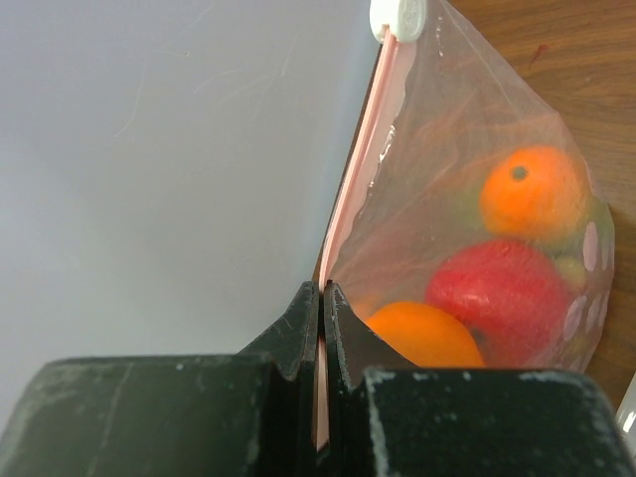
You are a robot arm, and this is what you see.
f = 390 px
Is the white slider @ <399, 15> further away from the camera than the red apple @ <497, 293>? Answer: no
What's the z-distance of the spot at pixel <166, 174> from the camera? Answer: 0.460 m.
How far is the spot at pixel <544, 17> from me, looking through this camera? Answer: Roughly 0.405 m.
